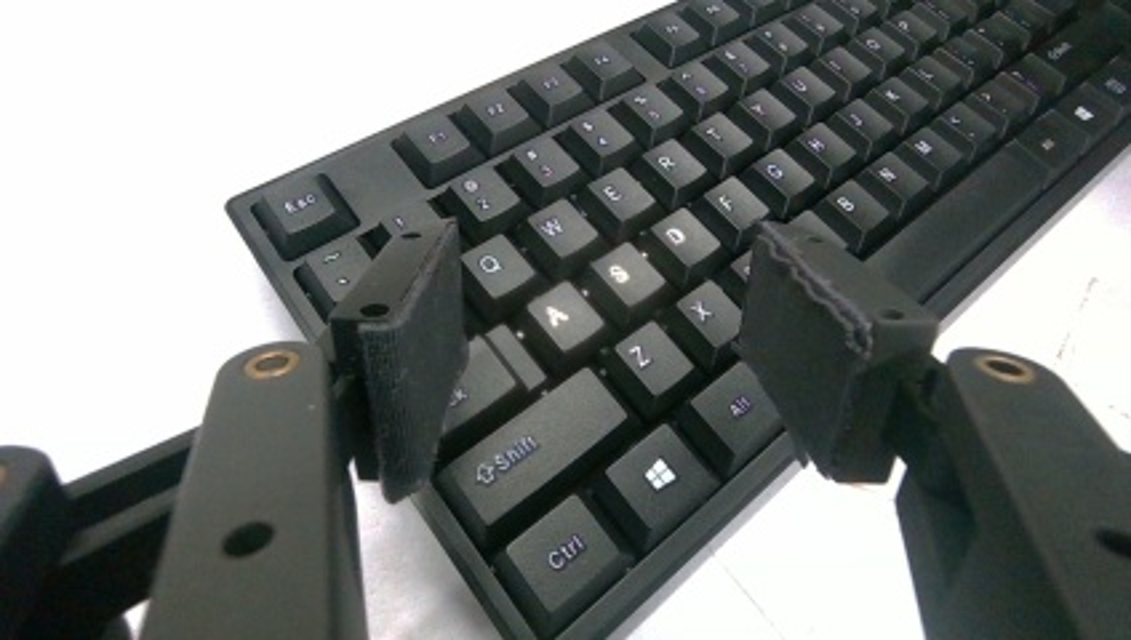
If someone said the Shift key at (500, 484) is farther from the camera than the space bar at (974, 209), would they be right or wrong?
wrong
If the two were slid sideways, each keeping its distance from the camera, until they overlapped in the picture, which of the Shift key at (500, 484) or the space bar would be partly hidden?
the space bar
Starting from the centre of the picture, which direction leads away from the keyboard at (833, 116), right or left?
left
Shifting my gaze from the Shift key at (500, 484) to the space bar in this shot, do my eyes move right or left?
right
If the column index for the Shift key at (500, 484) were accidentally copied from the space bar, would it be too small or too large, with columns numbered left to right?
too large
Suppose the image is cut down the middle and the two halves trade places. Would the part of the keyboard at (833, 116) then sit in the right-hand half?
no
